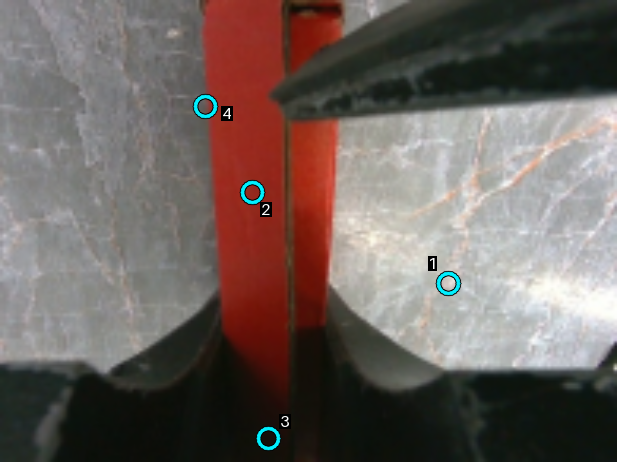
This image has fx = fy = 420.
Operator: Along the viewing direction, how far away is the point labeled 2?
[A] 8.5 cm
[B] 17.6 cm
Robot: [A]
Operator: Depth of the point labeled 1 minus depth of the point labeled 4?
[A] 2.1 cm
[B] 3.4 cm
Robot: [B]
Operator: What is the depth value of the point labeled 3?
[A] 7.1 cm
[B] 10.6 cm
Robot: [B]
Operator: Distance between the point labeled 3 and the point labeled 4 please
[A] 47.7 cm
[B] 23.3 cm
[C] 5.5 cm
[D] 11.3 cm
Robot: [D]
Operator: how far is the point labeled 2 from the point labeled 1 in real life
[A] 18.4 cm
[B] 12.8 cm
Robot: [B]
